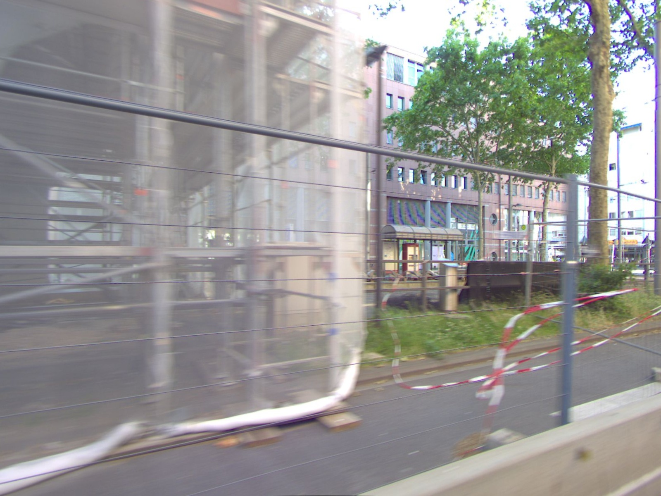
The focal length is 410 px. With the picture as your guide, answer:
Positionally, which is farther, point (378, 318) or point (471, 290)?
point (471, 290)

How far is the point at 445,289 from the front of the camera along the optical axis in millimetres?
8196

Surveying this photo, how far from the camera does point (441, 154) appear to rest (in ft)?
7.09

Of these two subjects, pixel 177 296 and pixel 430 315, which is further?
pixel 430 315

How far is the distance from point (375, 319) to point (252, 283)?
344 cm

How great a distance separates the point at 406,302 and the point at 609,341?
3.35 metres

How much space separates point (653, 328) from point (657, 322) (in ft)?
2.57

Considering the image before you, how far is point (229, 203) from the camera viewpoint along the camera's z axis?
3429mm

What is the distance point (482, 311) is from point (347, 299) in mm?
3503

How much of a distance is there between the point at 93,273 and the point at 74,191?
57cm

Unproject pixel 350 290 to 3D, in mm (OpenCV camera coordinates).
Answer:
(259, 516, 5168)

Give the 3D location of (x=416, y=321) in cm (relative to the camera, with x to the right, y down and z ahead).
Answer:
(137, 112, 649)

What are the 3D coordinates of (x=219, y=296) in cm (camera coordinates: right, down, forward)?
(-91, 39, 335)

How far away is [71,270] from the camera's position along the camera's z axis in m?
2.84

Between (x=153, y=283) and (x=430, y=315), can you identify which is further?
(x=430, y=315)

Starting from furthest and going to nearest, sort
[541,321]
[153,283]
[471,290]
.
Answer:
[471,290] → [541,321] → [153,283]

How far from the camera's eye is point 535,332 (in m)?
6.86

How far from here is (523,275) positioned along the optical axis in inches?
328

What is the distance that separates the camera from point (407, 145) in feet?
6.76

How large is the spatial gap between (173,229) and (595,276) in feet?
29.3

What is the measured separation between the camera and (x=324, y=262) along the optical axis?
149 inches

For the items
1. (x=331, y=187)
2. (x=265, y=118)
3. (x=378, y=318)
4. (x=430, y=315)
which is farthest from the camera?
(x=430, y=315)

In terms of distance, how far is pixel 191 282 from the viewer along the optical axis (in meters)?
3.29
